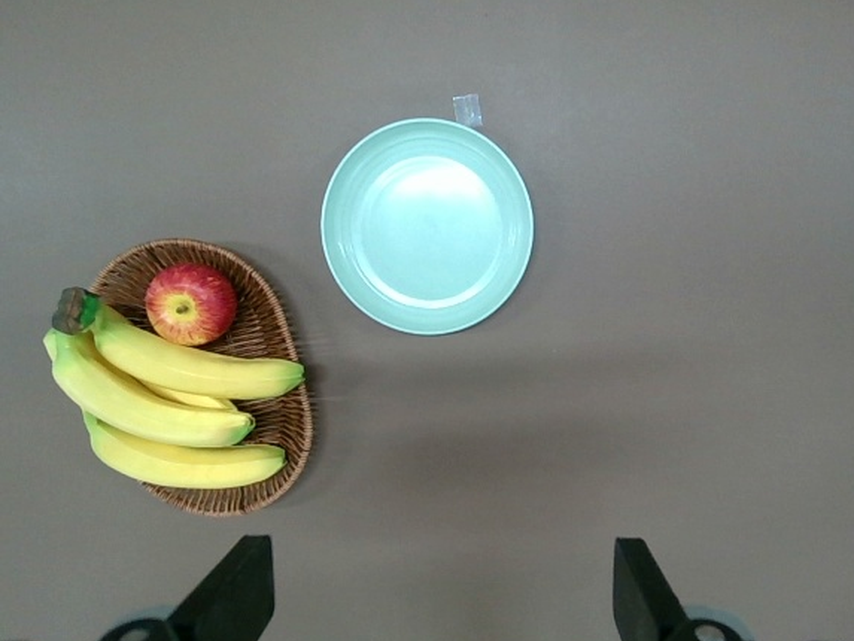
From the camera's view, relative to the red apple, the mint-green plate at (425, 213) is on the right.
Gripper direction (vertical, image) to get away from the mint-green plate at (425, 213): down.
